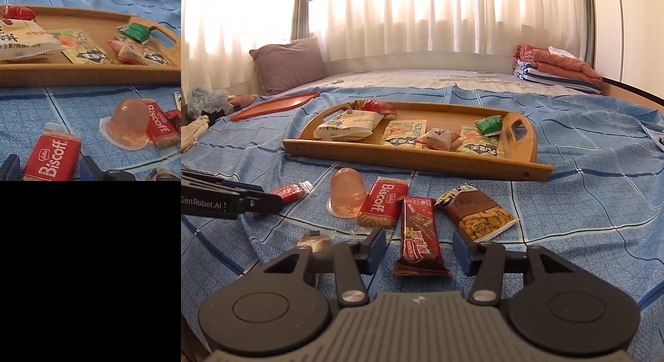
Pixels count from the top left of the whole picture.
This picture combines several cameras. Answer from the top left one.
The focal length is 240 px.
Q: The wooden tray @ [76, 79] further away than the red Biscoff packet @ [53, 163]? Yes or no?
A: yes
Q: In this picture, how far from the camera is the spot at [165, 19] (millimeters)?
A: Estimated at 578 mm.
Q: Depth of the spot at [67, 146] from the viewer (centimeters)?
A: Looks like 16.2 cm.
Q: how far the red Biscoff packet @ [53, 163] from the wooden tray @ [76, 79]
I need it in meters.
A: Estimated: 0.132 m.
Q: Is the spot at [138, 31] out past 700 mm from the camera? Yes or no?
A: no
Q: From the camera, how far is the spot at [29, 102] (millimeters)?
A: Approximately 231 mm.
